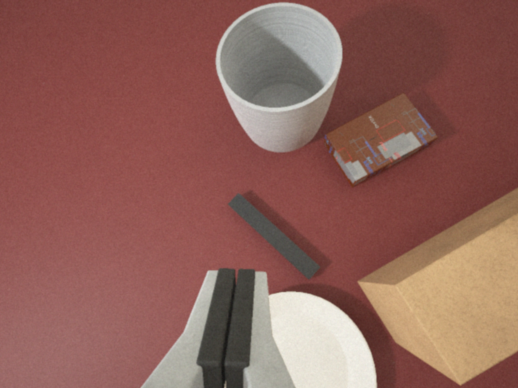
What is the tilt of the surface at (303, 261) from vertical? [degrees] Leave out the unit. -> 90
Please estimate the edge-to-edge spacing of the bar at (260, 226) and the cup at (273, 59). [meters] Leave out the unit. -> 0.054
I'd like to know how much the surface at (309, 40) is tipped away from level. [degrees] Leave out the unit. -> 88
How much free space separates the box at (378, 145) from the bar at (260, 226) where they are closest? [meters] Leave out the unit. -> 0.080
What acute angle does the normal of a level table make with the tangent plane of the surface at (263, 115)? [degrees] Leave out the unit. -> 0
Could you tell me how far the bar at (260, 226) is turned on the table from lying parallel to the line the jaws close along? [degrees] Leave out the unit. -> 42
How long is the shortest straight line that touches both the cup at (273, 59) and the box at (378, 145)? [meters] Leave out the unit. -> 0.009
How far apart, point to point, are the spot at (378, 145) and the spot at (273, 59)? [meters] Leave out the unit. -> 0.133
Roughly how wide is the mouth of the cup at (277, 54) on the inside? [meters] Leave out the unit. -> 0.092
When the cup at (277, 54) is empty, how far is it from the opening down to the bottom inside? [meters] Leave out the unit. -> 0.097
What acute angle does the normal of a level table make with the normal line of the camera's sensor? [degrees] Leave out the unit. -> 15
